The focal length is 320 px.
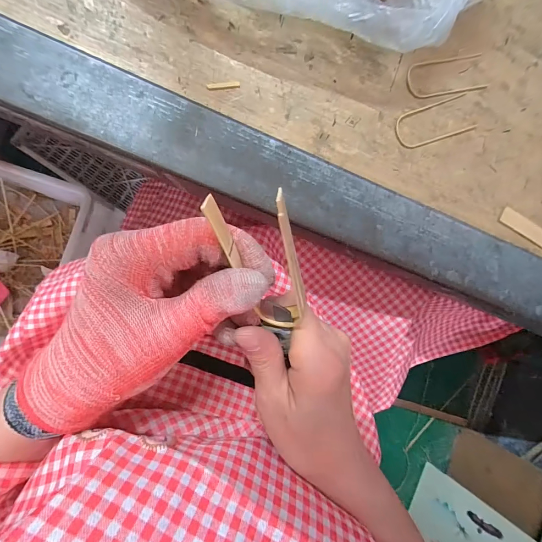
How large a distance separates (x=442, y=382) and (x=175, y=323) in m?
1.093

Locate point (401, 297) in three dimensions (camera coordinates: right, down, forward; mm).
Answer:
(146, 30, 353)

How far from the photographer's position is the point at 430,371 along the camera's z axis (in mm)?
1002

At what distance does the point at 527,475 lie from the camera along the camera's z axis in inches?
33.62

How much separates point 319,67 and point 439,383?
3.407ft

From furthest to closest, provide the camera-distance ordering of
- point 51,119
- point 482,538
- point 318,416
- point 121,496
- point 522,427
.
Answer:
point 522,427 → point 482,538 → point 51,119 → point 318,416 → point 121,496

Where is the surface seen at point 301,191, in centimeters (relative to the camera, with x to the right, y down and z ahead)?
(2.4, -6.3, 25.0)

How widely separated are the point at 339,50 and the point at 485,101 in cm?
13.7

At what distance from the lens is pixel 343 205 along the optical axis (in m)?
0.255

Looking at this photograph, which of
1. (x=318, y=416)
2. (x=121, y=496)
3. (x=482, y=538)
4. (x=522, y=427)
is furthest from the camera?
(x=522, y=427)

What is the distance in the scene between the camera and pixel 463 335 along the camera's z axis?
45.2 cm

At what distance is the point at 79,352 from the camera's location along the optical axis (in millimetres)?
146

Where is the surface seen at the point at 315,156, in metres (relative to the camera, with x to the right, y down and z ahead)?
(0.036, -0.092, 0.254)

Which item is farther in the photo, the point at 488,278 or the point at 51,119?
the point at 488,278

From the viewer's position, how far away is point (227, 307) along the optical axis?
0.484 feet

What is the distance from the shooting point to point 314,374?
0.163 metres

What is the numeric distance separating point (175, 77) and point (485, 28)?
10.63 inches

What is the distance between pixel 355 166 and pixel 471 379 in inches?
40.97

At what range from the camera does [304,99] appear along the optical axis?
0.255 meters

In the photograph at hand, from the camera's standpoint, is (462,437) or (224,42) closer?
(224,42)

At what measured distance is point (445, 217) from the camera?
0.888ft

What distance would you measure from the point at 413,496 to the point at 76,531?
3.847 ft

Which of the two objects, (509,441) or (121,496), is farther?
(509,441)
